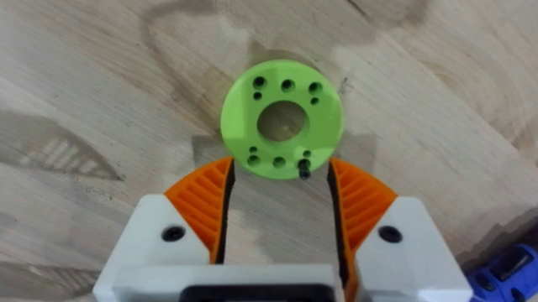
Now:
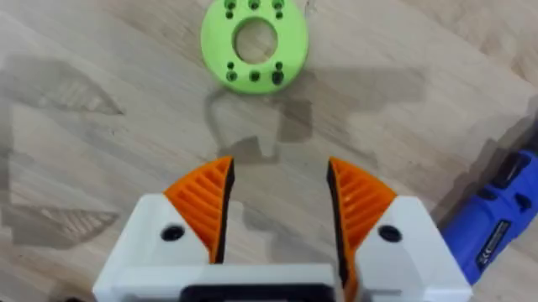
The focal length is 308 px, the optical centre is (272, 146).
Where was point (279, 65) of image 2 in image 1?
[307, 153]
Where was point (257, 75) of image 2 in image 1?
[282, 161]
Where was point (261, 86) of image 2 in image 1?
[285, 173]
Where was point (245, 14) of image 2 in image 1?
[275, 97]
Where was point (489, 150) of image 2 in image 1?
[494, 234]
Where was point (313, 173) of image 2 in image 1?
[323, 244]
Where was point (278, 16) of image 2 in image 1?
[313, 101]
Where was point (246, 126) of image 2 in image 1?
[260, 199]
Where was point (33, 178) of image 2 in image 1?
[15, 236]
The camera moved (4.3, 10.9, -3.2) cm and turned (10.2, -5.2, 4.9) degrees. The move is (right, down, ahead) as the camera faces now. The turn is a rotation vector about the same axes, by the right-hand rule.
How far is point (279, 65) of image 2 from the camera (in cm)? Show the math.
Same point in image 1: (307, 153)
Lens distortion: small
Corrected for the turn = (307, 153) rotated by (-10.2, 5.2, -4.9) degrees = (340, 205)
Disparity in y = 205 − 65 = 140 px
Pixels from centre = 205 − 146 = 59 px
Depth = (focal length × move down − pixels from centre × move ahead) ÷ disparity = (308 × 10.9 − 59 × (-3.2)) ÷ 140 = (3357.2 − (-188.8)) ÷ 140 = 3546 ÷ 140 = 25.3 cm
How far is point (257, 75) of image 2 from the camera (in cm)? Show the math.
Same point in image 1: (282, 161)
Lens distortion: small
Corrected for the turn = (282, 161) rotated by (-10.2, 5.2, -4.9) degrees = (314, 215)
Disparity in y = 215 − 75 = 140 px
Pixels from centre = 215 − 146 = 69 px
Depth = (focal length × move down − pixels from centre × move ahead) ÷ disparity = (308 × 10.9 − 69 × (-3.2)) ÷ 140 = (3357.2 − (-220.8)) ÷ 140 = 3578 ÷ 140 = 25.6 cm
